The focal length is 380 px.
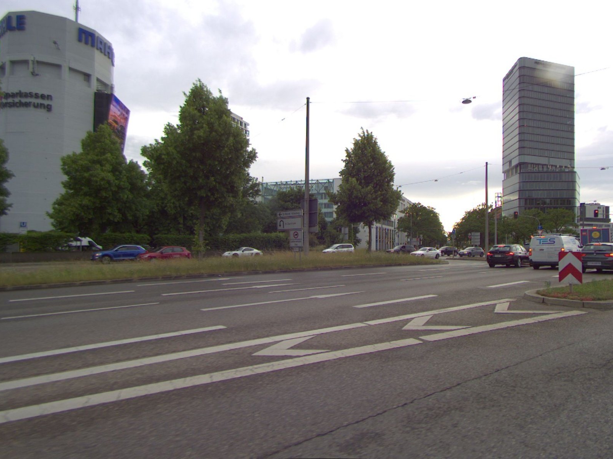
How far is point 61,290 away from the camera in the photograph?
463 inches

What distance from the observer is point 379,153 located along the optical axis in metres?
28.9

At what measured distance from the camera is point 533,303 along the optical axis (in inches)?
306

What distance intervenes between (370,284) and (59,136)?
63277mm

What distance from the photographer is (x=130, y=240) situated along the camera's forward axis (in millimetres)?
38507

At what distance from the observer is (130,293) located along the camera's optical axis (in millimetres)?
10602

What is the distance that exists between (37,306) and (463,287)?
10.7 metres

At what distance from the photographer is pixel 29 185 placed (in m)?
57.4

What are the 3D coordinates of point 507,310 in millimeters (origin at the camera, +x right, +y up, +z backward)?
(3893, -1508, -7091)

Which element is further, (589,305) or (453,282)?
(453,282)

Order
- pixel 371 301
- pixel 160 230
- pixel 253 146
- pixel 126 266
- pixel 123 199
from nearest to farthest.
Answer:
pixel 371 301, pixel 126 266, pixel 253 146, pixel 123 199, pixel 160 230

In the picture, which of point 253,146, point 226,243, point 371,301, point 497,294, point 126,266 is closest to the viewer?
point 371,301

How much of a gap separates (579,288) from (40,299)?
43.4ft

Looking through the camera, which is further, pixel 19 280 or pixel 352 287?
pixel 19 280

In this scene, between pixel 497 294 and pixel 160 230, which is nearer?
pixel 497 294

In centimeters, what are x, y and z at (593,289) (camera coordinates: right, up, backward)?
(675, -136, -851)

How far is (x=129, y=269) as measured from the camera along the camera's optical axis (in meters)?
16.7

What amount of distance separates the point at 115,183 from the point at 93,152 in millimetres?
3440

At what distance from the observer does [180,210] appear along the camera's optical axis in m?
43.3

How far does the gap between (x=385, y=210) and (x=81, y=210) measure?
27766 millimetres

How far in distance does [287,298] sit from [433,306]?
3377 millimetres

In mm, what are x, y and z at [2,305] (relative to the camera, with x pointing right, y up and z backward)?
(-6791, -1647, -8812)

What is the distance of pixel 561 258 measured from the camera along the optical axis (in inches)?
355
